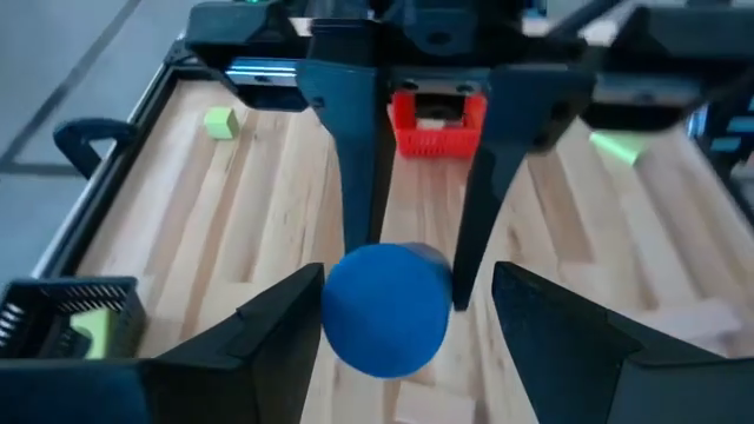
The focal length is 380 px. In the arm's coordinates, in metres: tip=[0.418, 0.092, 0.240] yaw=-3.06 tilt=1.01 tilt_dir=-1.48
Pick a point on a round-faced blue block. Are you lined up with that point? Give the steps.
Round-faced blue block: at (385, 293)
Spot straight below the gripper: (415, 281)
Offset right in the picture ≈ -0.008 m
Offset up in the picture ≈ -0.010 m
Picture right, in the arm's axes = (cos(yaw), sin(yaw)) = (cos(-3.06), sin(-3.06)) = (-0.997, -0.082)
Picture up, in the arm's axes = (-sin(yaw), cos(yaw)) = (0.082, -0.997)
Move = offset right · picture right + offset up · picture up = -0.008 · (-0.997, -0.082) + (-0.010) · (0.082, -0.997) = (0.007, 0.011) m
Target = tip + move = (0.418, 0.092) + (0.007, 0.011) = (0.425, 0.103) m
Length of the move = √(0.007² + 0.011²) = 0.013 m
Lined up (within 0.02 m)? 0.013 < 0.02, so yes
